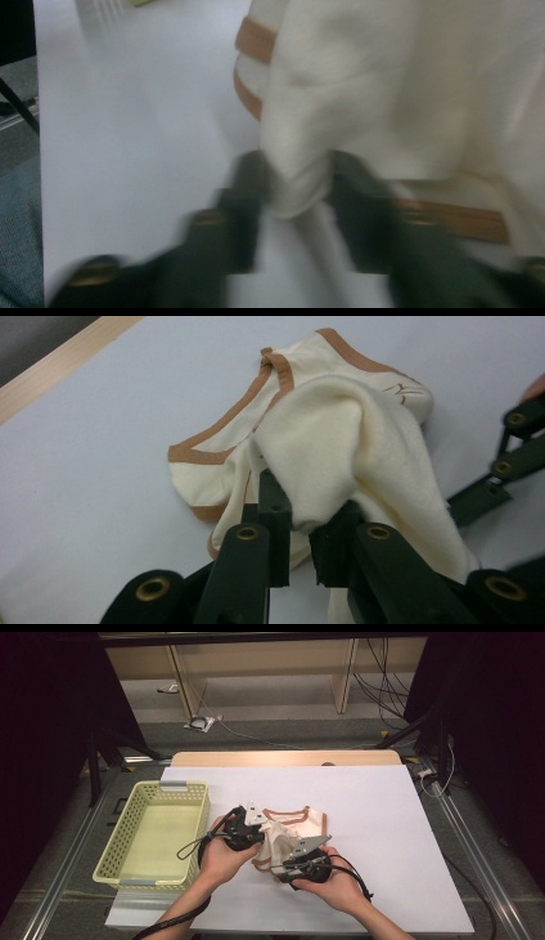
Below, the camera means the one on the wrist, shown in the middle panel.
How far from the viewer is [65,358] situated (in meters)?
0.352

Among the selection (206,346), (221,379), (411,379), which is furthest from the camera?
(206,346)

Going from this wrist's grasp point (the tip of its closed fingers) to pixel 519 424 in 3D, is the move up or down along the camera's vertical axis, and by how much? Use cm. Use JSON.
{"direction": "up", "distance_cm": 3.0}

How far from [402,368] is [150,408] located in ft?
0.762

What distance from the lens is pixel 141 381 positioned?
281 mm

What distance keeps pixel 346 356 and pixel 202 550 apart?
0.673 feet

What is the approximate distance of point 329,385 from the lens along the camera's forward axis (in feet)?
0.318

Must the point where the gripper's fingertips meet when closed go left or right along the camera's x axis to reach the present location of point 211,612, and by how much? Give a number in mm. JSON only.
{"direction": "left", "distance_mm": 20}

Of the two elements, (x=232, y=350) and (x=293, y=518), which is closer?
(x=293, y=518)

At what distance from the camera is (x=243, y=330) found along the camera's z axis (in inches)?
11.51

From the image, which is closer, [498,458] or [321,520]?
[321,520]

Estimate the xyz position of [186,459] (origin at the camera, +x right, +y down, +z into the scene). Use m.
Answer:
(-0.070, -0.009, 0.229)

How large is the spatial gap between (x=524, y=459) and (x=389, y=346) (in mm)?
168

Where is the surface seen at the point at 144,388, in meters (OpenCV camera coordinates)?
(-0.126, -0.082, 0.276)

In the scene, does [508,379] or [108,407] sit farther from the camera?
[108,407]

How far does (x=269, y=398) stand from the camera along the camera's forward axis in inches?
9.72

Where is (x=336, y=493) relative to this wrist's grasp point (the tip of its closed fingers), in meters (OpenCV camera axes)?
(0.009, -0.001, -0.031)

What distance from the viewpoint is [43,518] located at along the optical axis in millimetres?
226

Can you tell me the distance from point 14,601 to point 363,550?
255mm

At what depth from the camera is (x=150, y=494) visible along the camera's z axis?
0.221 meters

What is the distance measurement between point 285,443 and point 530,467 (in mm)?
116

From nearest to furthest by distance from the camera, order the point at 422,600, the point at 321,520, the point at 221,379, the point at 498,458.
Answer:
the point at 422,600 → the point at 321,520 → the point at 498,458 → the point at 221,379

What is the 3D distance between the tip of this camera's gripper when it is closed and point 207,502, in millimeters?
111

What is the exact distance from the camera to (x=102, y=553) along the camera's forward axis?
0.206 m

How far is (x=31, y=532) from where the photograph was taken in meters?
0.222

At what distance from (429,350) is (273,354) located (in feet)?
0.454

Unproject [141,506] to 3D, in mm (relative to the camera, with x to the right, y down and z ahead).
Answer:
(-103, 28, 218)
